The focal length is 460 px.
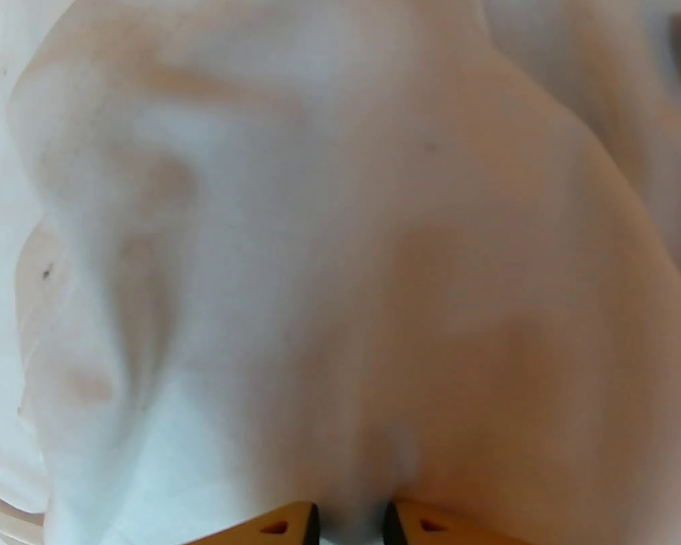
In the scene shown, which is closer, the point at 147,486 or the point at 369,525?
the point at 369,525

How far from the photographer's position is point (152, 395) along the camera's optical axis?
0.324ft

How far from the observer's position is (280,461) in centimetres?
9.2

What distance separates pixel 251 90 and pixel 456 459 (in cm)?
8.3

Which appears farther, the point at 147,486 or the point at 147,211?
the point at 147,486

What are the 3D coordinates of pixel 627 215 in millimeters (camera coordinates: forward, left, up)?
(73, -55, 11)

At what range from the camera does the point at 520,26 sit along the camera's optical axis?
0.232 ft

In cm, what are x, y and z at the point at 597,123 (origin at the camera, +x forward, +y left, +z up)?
(7.2, -4.9, 2.9)

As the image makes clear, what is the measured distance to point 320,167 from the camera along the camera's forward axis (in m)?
0.082

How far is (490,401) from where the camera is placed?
0.275ft

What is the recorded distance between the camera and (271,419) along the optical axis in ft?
0.299

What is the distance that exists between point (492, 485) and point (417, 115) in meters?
0.075

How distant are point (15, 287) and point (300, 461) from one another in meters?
0.100

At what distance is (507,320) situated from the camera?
82 mm

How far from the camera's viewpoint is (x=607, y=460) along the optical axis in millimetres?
79

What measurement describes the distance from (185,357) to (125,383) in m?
0.019

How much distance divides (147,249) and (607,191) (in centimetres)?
9.4

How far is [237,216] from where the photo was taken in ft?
0.283

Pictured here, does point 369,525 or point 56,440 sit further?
point 56,440

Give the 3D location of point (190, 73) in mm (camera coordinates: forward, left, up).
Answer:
(82, 31, 41)

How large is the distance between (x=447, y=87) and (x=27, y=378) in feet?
0.461
